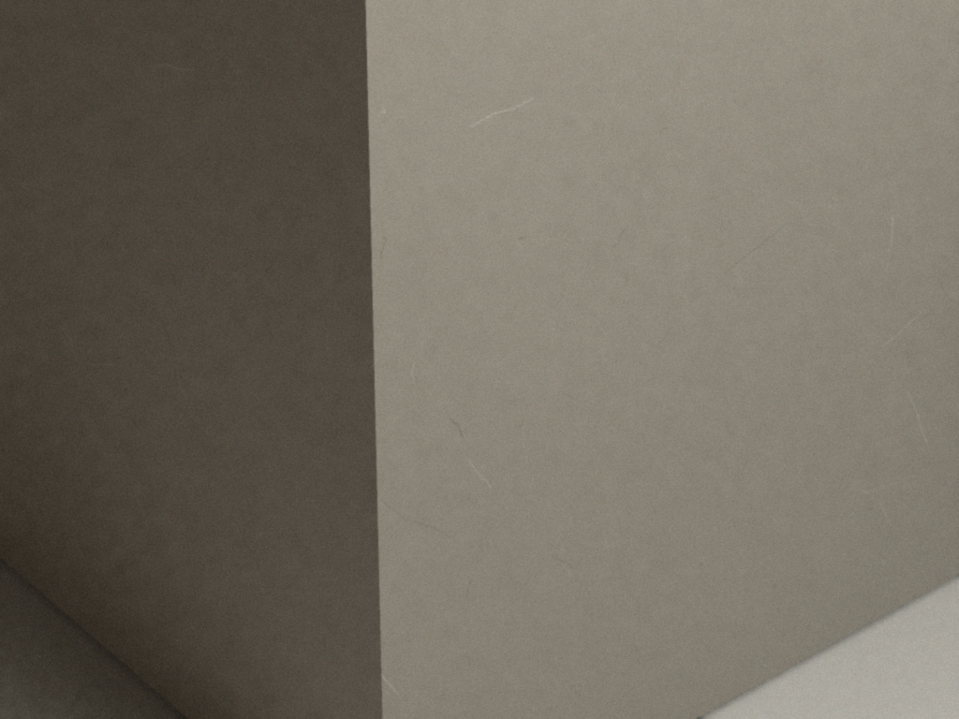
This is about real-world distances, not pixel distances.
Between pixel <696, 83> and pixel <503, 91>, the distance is 4.1 centimetres.
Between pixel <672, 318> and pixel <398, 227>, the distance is 6.5 centimetres.
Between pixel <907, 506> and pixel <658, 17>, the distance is 14.0 centimetres.
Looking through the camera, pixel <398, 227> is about 26.0 centimetres away.
